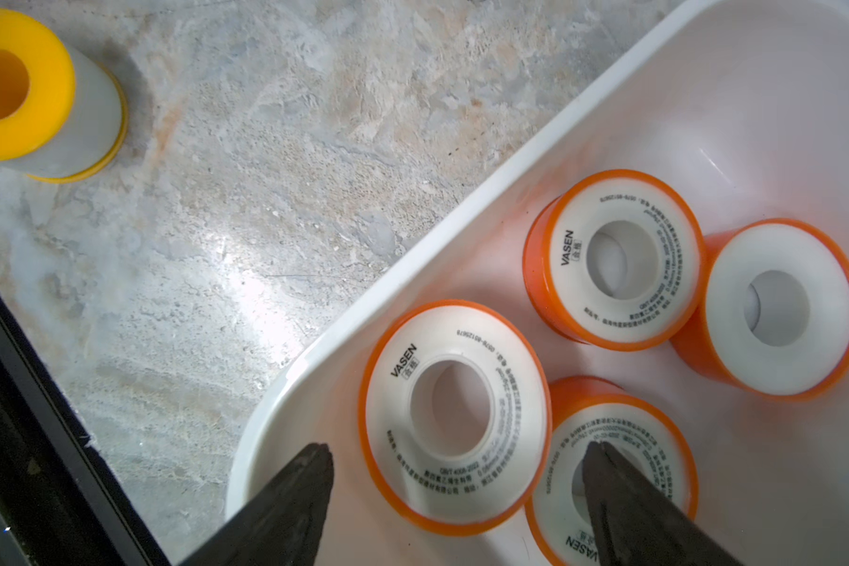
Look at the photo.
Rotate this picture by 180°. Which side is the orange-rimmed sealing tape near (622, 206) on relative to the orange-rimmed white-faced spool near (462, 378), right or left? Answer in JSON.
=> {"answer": "left"}
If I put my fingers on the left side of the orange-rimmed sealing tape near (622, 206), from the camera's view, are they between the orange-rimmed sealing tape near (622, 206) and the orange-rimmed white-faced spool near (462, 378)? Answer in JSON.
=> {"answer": "yes"}
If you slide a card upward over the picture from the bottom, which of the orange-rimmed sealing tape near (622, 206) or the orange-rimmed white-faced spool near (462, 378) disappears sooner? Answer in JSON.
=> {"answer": "the orange-rimmed white-faced spool"}
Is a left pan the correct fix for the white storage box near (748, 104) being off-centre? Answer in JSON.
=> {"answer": "no"}
